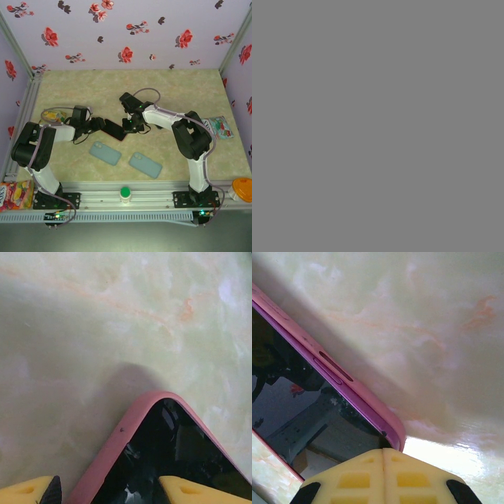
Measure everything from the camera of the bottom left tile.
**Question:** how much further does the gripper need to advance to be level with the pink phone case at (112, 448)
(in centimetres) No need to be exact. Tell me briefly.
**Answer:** 1 centimeter ahead.

